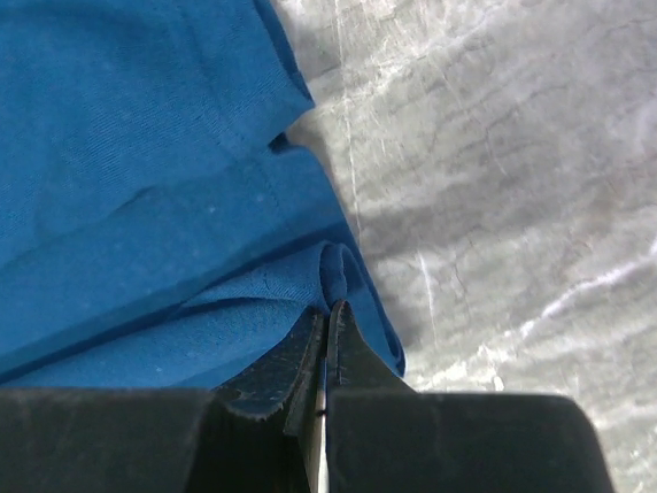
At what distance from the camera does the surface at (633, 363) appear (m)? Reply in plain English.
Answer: From where the picture was taken, the surface at (633, 363) is about 0.17 m away.
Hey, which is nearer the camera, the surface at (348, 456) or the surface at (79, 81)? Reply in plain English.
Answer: Of the surface at (348, 456) and the surface at (79, 81), the camera is closer to the surface at (348, 456).
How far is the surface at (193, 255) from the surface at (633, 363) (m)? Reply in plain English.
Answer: The distance of the surface at (193, 255) from the surface at (633, 363) is about 0.18 m.
